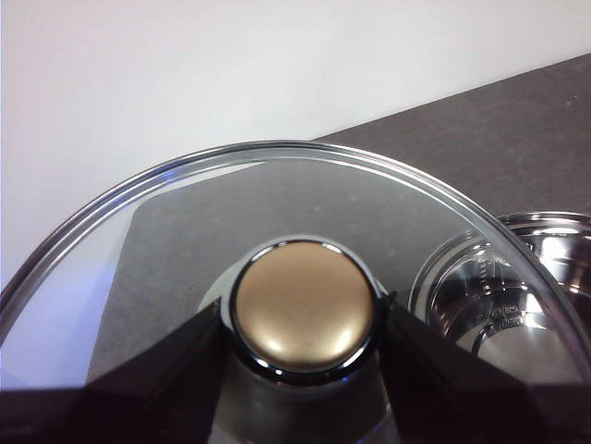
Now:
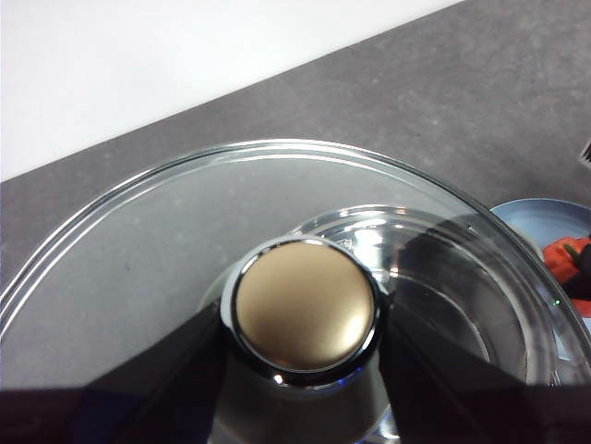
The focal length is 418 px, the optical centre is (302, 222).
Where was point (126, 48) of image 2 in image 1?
[333, 65]
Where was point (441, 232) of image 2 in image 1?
out of view
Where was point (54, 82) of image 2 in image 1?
[273, 91]
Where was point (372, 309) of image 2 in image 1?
moved
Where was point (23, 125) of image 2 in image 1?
[244, 123]
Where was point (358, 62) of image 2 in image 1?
[551, 84]
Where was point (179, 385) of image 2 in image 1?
on the gripper
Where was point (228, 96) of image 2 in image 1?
[410, 111]
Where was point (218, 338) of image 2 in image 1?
on the gripper
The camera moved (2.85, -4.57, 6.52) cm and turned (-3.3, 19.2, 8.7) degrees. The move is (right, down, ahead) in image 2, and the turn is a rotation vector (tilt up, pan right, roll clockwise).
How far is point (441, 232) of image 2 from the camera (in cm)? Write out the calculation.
In image 1: out of view, so can't triangulate
Depth: about 16.7 cm
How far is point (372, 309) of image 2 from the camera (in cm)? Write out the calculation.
In image 1: it moved, so can't triangulate
Depth: about 10.4 cm
